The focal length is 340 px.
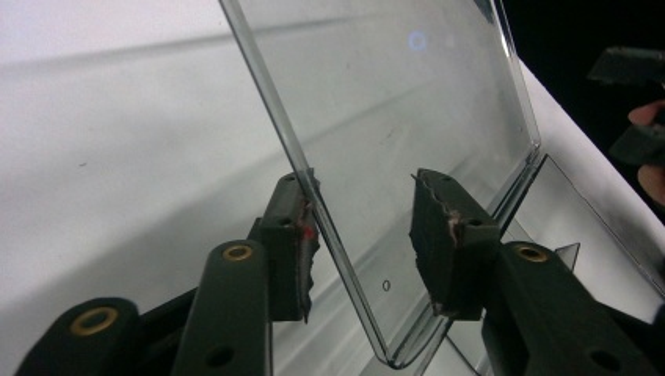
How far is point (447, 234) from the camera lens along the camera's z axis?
0.247 feet

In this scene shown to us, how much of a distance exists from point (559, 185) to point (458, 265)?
0.954 feet

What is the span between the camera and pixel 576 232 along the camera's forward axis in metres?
0.278

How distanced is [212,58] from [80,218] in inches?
3.82

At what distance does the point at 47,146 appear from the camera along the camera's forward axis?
0.115 meters

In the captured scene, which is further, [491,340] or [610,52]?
[610,52]

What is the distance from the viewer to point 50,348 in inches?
1.95

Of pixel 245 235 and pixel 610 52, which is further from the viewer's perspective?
pixel 610 52

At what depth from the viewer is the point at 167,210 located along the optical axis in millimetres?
125

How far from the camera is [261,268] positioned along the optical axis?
6.5cm

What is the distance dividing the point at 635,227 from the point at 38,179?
471 mm

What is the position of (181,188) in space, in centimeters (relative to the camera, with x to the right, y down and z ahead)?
(-5.9, 0.0, 13.1)

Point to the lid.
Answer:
[392, 118]

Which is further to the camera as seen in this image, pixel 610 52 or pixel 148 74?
pixel 610 52

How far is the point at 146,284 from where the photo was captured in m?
0.111

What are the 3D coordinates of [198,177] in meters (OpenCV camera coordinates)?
(-0.054, -0.004, 0.137)

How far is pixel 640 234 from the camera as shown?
13.55 inches

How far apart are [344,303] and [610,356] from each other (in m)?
0.106
